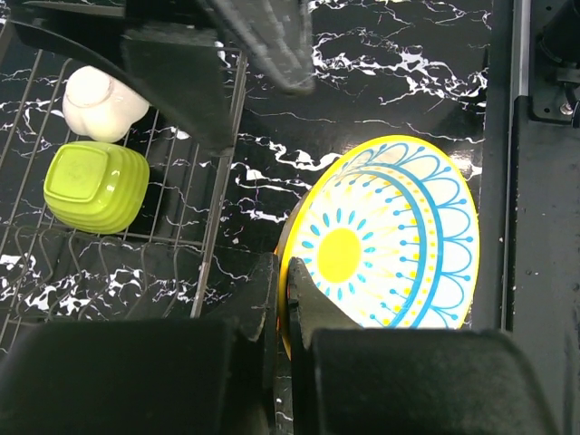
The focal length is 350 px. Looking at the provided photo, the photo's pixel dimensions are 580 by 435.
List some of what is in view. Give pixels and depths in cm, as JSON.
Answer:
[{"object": "dish rack", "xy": [222, 177], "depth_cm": 41.5}, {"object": "white bowl", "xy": [102, 101], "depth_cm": 38.8}, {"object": "green bowl", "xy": [96, 186], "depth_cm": 35.1}]

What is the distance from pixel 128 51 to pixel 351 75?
31.2 cm

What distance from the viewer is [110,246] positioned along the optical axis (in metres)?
0.406

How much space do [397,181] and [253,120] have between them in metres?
0.294

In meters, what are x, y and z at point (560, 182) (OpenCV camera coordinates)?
(0.292, -0.041, 0.379)

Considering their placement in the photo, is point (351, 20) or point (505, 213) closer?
point (505, 213)

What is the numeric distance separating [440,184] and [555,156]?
1.019 ft

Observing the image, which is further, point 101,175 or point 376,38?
point 376,38

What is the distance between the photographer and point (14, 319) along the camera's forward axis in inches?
15.53

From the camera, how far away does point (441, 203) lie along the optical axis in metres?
0.178

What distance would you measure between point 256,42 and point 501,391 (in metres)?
0.113

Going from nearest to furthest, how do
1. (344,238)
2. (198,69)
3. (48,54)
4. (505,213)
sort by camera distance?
(344,238), (198,69), (505,213), (48,54)

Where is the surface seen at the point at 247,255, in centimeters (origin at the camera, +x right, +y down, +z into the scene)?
(-4.8, 3.8, 39.1)

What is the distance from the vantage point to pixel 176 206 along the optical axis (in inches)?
16.21

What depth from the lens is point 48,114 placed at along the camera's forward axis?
1.487 feet

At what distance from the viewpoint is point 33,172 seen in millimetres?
440

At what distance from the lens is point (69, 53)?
0.182 metres

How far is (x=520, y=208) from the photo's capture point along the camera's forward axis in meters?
0.377
